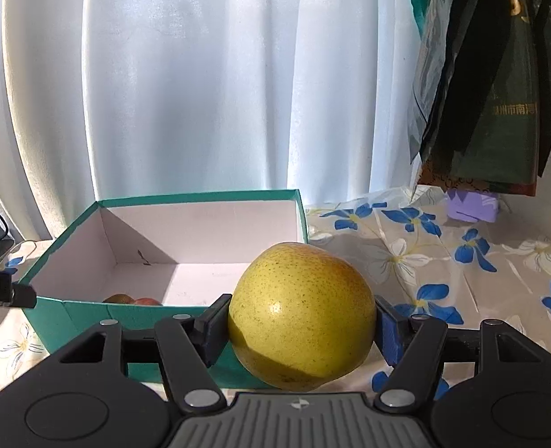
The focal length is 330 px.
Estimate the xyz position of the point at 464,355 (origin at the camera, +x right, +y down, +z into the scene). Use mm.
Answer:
(52, 37, 77)

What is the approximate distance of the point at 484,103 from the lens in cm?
29.7

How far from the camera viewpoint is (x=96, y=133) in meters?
0.458

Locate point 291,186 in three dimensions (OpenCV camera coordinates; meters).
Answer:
(0.028, -0.067, 0.593)

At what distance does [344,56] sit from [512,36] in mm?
279

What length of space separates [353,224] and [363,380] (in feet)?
0.956

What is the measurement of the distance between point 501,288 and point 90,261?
0.549m

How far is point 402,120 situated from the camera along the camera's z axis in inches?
20.99

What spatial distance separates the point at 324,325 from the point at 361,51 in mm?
489

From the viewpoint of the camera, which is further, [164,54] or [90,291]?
[164,54]

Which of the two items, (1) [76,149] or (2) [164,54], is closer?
(2) [164,54]

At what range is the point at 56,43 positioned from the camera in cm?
38.2

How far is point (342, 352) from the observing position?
3.90 inches

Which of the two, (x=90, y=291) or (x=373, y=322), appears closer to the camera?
(x=373, y=322)

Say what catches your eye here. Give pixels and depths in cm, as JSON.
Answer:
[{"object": "pear", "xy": [302, 316], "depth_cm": 9.8}]

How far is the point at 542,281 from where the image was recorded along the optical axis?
352 millimetres

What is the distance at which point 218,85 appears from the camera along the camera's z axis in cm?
48.4

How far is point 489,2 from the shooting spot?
0.727 ft
